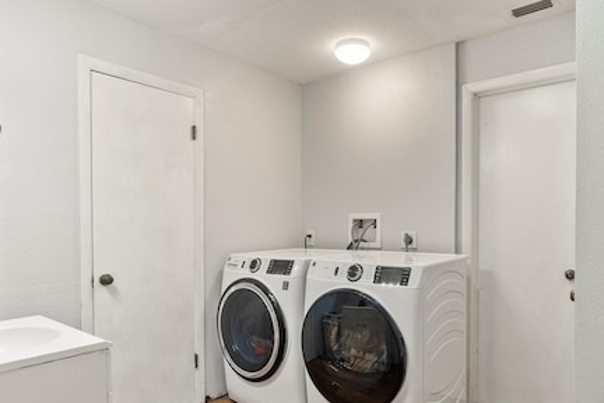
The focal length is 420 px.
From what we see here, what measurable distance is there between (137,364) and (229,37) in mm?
1985

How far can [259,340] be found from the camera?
98.7 inches

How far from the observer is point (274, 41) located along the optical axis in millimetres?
2704

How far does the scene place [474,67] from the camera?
2.57 metres

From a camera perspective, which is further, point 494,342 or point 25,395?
point 494,342

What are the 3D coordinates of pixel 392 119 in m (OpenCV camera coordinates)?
(0.62, -0.55, 2.88)

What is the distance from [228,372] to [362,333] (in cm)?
108

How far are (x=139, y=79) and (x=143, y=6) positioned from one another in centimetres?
37

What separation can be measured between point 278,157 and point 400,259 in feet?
4.76

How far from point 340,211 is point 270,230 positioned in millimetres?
540

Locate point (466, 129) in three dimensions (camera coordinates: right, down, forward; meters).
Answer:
(1.02, -0.44, 2.56)

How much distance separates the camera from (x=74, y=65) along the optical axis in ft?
7.47

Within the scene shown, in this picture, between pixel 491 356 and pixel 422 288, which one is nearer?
pixel 422 288

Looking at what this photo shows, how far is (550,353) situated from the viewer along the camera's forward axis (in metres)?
2.24

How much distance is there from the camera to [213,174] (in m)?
2.81

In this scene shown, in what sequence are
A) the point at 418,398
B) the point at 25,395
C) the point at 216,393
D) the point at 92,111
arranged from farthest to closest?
the point at 216,393 → the point at 92,111 → the point at 418,398 → the point at 25,395

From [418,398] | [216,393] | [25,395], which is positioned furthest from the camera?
[216,393]

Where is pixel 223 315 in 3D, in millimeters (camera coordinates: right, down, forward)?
(-484, 714, 2632)

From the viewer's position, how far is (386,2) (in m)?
2.19

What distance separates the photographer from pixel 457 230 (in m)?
2.55

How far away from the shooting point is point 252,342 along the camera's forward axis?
2.55 metres

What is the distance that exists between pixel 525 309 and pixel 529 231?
0.47 meters

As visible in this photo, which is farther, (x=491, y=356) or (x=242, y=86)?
(x=242, y=86)
